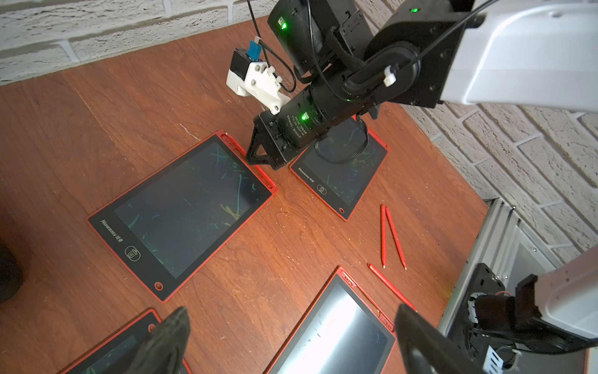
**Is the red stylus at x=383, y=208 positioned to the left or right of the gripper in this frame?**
right

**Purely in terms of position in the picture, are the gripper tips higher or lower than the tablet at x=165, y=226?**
lower

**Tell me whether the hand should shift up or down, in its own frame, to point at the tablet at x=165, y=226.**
down

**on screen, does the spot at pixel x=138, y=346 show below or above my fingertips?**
below

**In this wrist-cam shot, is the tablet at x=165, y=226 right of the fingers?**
nope

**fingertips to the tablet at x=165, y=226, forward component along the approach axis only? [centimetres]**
17.9

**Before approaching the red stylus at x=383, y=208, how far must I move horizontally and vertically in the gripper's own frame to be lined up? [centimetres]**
right by 17.5 / down by 12.6

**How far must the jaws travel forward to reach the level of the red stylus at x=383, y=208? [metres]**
0.294

